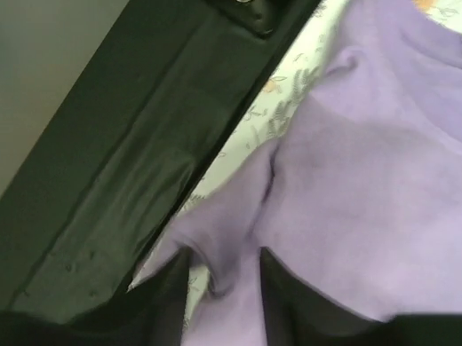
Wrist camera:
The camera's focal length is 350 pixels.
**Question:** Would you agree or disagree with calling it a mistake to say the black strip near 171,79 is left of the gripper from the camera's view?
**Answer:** Disagree

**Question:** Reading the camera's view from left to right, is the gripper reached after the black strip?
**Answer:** Yes

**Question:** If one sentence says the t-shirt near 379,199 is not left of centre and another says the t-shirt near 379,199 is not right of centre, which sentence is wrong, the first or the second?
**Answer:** The second

